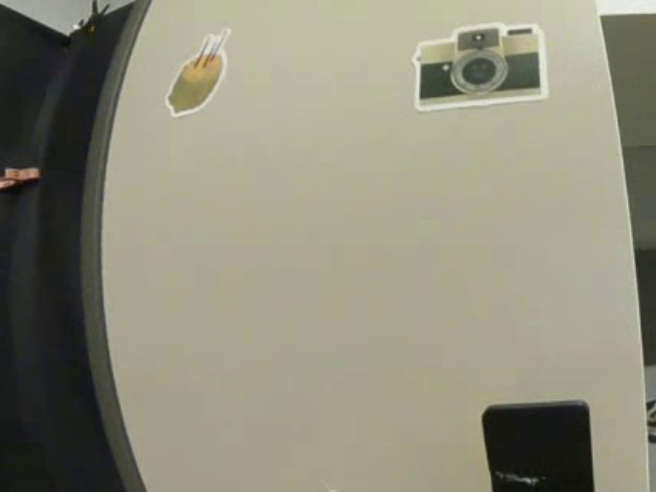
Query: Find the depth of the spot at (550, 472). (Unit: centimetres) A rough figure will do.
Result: 11 cm
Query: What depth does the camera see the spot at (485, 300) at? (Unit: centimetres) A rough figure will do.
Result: 16 cm
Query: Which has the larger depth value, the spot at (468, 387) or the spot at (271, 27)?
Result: the spot at (271, 27)
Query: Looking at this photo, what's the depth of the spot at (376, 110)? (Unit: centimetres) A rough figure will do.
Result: 19 cm
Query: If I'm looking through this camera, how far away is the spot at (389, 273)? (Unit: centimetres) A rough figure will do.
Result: 18 cm
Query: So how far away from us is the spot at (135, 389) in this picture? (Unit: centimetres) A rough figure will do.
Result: 24 cm
